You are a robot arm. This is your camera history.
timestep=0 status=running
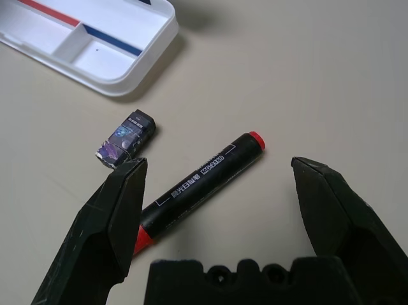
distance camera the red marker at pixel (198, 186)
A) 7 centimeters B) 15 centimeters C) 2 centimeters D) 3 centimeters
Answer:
B)
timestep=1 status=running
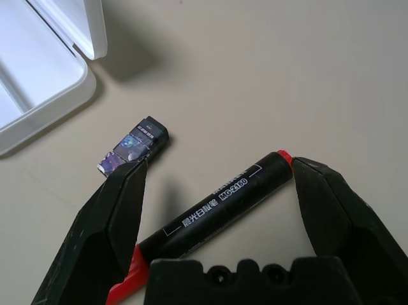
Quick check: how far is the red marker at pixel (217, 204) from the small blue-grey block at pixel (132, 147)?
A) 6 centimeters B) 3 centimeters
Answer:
A)
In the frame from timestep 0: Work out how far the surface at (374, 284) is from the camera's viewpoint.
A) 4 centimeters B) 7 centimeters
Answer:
B)
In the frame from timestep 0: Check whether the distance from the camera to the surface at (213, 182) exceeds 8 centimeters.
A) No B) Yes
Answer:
B)
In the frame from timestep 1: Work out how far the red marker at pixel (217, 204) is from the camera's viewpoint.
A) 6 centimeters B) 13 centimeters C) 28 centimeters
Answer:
B)
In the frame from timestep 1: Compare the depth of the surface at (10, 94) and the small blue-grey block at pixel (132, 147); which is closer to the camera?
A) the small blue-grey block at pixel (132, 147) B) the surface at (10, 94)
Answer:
A)
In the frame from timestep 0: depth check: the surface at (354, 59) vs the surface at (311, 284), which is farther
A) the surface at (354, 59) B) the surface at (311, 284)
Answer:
A)
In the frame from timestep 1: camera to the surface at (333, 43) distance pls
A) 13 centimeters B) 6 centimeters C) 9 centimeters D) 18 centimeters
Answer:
D)
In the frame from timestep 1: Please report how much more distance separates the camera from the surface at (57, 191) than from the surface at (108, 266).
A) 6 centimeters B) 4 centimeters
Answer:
A)
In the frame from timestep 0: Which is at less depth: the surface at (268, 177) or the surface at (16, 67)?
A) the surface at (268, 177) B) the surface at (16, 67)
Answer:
A)
